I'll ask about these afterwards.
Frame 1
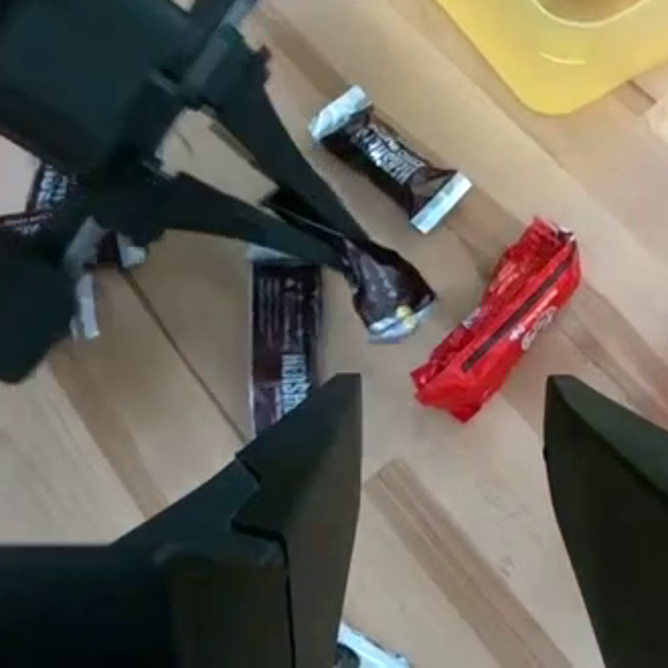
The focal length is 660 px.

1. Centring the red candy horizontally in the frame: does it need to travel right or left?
Left.
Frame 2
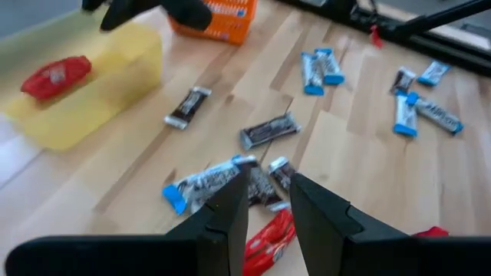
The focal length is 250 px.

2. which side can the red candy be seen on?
Left.
